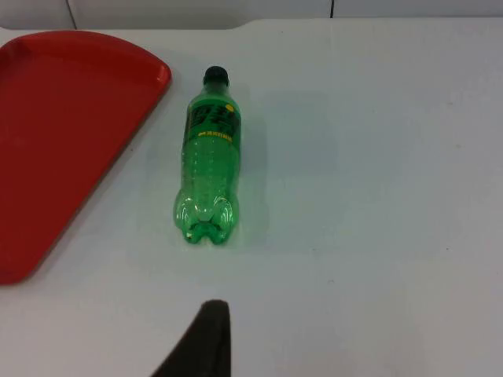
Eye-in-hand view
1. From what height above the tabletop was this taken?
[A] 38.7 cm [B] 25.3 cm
A
